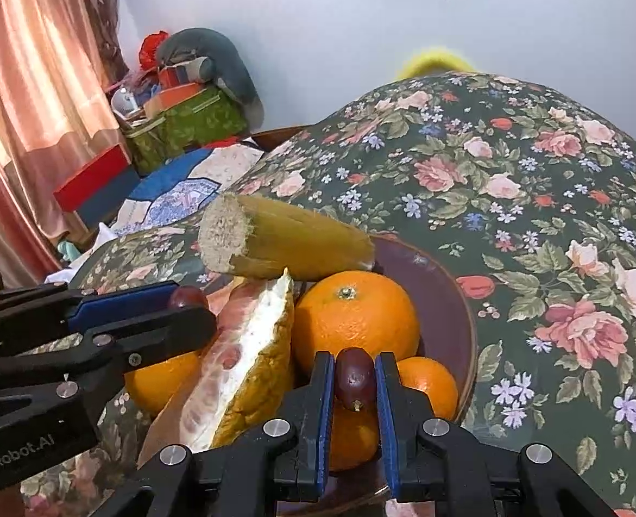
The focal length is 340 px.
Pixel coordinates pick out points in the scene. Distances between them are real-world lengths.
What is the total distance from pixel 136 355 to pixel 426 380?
10.5 cm

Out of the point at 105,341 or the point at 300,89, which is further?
the point at 300,89

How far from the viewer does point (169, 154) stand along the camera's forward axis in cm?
145.5

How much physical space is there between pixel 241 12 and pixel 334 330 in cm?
168.5

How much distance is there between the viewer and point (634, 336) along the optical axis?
126mm

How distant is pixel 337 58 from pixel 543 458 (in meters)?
1.508

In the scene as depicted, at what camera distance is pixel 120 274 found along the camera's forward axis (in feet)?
0.996

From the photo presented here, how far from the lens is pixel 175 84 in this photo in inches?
54.06

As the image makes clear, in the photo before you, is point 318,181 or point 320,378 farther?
point 318,181

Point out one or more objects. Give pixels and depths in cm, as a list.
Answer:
- yellow sugarcane stick [284, 243]: 14.6 cm
- dark purple plate [441, 302]: 17.3 cm

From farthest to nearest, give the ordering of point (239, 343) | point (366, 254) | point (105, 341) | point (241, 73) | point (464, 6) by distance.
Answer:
point (241, 73)
point (464, 6)
point (366, 254)
point (239, 343)
point (105, 341)

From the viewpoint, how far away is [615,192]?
0.755 ft

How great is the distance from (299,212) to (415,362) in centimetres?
8.7

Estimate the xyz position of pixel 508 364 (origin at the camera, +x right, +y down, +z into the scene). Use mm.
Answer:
(95, 52, 142)

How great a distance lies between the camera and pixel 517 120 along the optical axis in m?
0.349

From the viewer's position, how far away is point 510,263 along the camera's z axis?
209mm

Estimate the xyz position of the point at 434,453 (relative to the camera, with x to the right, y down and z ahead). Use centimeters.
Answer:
(2.7, 4.7, 6.7)

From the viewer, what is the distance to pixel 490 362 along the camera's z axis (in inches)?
5.78
